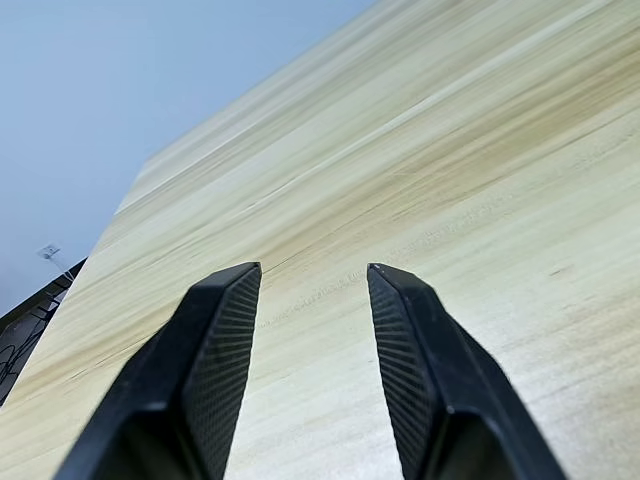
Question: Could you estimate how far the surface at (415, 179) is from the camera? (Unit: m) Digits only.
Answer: 0.224

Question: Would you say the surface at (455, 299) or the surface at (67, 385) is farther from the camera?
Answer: surface at (67, 385)

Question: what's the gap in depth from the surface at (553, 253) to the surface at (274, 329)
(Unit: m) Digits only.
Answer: 0.054

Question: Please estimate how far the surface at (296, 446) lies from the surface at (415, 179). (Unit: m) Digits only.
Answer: 0.187

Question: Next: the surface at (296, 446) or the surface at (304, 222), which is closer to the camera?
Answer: surface at (296, 446)

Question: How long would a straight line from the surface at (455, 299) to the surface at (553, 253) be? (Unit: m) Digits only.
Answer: 0.049

